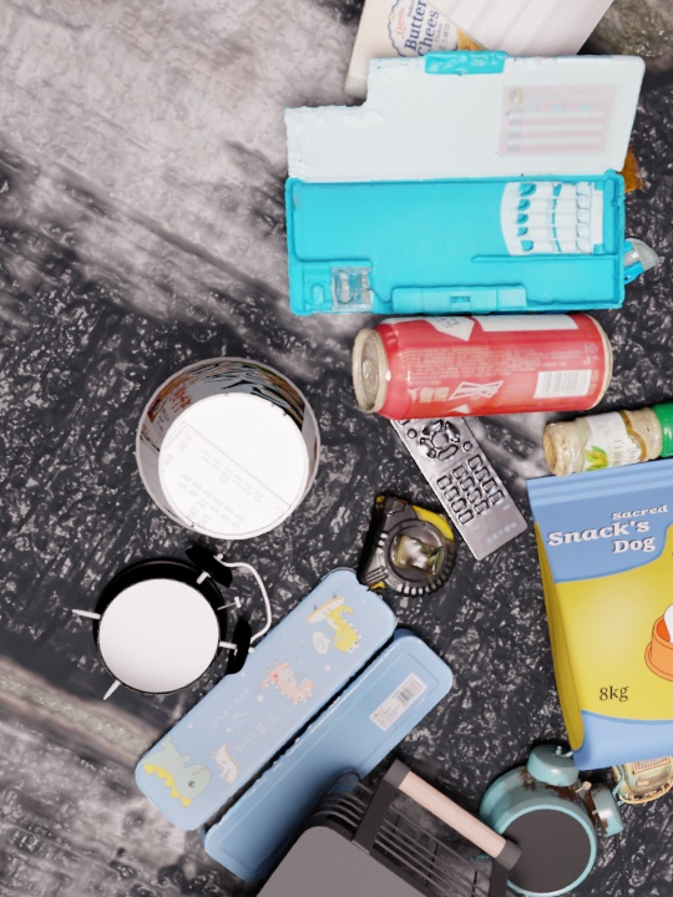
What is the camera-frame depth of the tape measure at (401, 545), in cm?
79.0
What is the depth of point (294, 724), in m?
0.776
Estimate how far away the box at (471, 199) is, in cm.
75.2
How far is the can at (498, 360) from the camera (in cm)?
76.4
